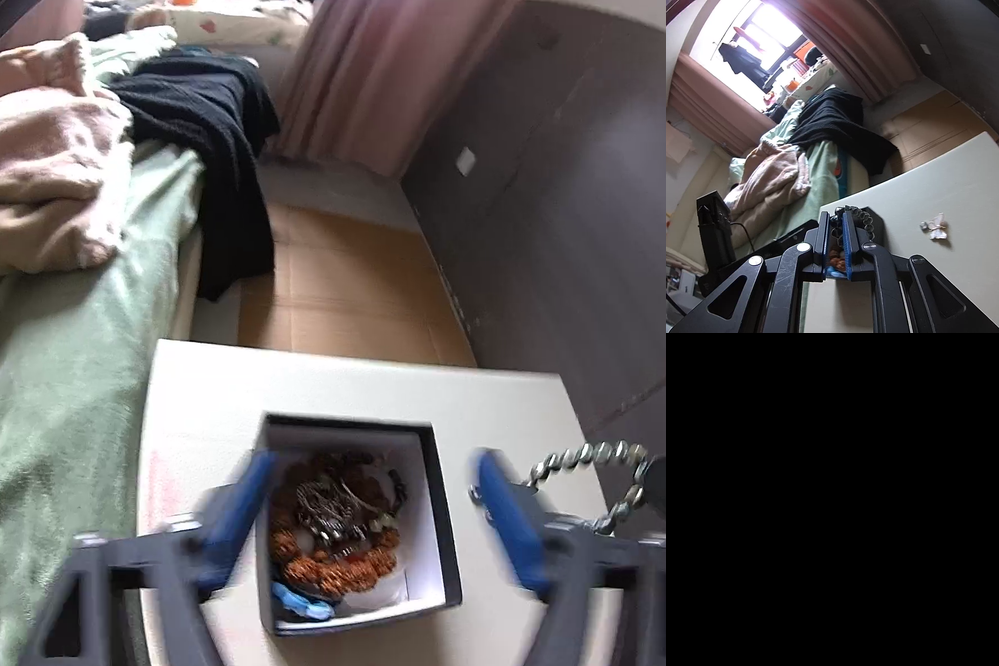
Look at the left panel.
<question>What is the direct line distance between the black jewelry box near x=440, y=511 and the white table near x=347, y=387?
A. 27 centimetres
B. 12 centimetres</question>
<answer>B.</answer>
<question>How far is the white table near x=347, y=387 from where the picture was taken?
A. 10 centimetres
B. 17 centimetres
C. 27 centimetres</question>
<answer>C.</answer>
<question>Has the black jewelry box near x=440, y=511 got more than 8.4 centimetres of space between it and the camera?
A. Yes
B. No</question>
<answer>A.</answer>
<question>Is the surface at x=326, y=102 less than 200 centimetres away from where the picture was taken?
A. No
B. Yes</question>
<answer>B.</answer>
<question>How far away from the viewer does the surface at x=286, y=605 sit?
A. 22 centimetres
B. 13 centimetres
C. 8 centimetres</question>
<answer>B.</answer>
